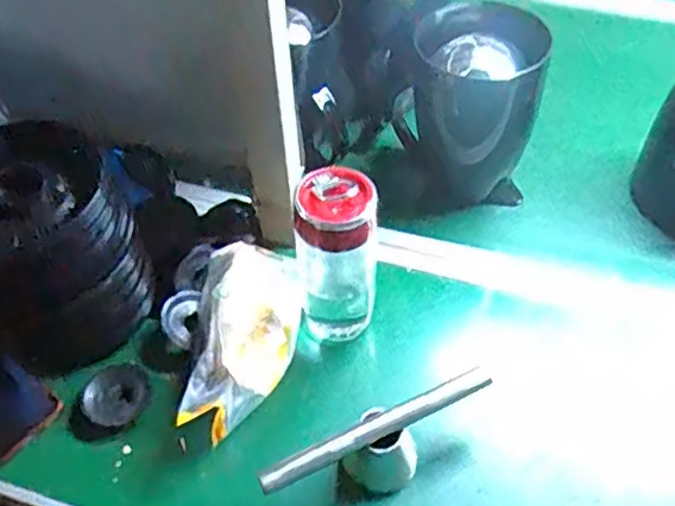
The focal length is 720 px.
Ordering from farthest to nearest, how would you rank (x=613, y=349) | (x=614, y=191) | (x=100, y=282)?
(x=614, y=191), (x=613, y=349), (x=100, y=282)

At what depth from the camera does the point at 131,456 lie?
2.012ft

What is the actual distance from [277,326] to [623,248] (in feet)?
1.305

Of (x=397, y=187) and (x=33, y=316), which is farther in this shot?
(x=397, y=187)

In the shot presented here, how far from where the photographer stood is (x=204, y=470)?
60.6 cm

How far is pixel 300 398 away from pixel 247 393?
0.173 ft

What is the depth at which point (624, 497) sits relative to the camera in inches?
23.06

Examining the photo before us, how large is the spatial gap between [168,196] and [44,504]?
33.9 cm

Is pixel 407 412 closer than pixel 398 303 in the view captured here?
Yes

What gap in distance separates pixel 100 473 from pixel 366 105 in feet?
1.634

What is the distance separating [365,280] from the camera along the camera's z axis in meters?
0.626

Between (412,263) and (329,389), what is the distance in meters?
0.172

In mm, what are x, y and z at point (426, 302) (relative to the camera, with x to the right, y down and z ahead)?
(89, 49, 721)

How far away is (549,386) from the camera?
2.168ft

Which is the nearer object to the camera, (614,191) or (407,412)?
(407,412)

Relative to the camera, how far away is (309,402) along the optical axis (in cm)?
64.0

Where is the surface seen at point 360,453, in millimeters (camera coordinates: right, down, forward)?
(18, 156, 560)

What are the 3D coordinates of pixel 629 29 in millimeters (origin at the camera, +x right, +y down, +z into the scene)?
(373, -286, 919)

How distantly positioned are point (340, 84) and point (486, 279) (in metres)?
0.271

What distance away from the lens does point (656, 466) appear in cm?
60.6

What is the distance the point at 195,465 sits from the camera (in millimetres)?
609

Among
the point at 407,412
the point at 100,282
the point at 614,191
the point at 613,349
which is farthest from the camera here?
the point at 614,191

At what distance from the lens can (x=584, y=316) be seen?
2.416 ft
